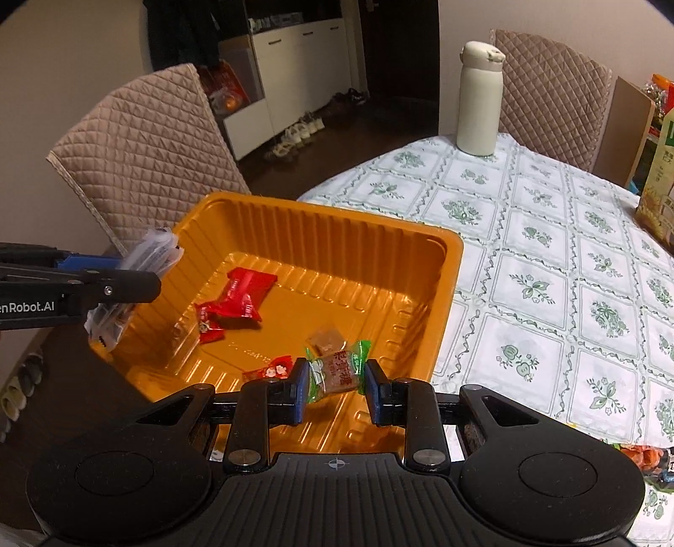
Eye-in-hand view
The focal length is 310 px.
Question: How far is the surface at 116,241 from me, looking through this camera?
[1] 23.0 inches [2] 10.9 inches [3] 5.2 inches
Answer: [1] 23.0 inches

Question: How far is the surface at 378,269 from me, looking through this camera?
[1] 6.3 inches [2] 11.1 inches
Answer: [2] 11.1 inches

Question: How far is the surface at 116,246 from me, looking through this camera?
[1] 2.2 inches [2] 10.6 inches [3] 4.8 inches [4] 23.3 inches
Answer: [4] 23.3 inches

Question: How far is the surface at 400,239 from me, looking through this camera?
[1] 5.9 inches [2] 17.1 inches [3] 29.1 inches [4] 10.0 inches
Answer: [4] 10.0 inches

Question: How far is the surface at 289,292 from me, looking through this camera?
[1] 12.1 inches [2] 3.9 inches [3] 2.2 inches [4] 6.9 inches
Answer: [1] 12.1 inches

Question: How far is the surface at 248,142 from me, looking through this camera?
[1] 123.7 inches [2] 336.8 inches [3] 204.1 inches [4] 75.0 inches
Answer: [4] 75.0 inches

